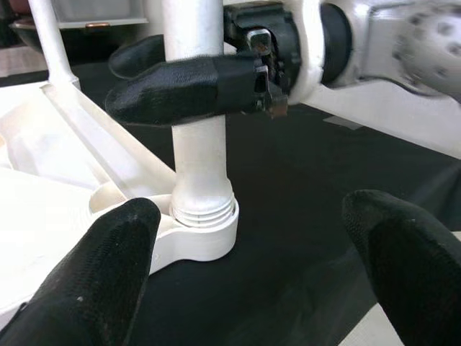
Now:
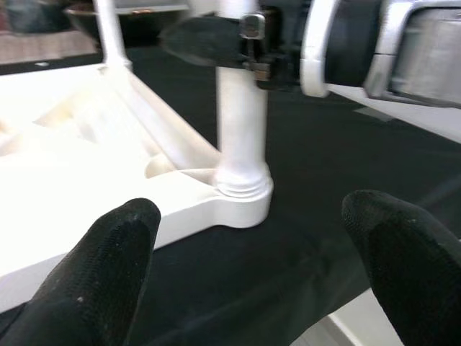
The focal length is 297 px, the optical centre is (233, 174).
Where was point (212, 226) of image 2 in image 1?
[175, 262]
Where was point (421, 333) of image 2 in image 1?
on the gripper
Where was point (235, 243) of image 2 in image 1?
[203, 278]
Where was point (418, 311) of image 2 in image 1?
on the gripper
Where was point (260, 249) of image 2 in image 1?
[231, 283]
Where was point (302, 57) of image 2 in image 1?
moved
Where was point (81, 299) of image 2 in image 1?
on the gripper
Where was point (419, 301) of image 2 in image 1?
on the gripper
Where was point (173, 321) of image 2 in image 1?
out of view
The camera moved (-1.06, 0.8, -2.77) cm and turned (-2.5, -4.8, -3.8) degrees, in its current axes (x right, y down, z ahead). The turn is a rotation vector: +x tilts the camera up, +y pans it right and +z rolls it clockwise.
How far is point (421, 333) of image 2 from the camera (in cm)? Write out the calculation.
Same point in image 1: it moves with the camera, so can't triangulate
Estimated depth ~ 6.6 cm
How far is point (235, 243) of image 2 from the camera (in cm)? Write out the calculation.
Same point in image 1: (203, 278)
Lens distortion: small
Without the rotation = (203, 278) rotated by (2.5, 4.8, 3.8) degrees = (222, 262)
Parallax in y = 262 - 243 = 19 px
Pixels from centre = 262 - 174 = 88 px
Depth = (focal length * move down - pixels from centre * move ahead) / parallax = (297 * 0.8 - 88 * (-2.77)) / 19 = (237.6 - (-243.76)) / 19 = 481.36 / 19 = 25.3 cm
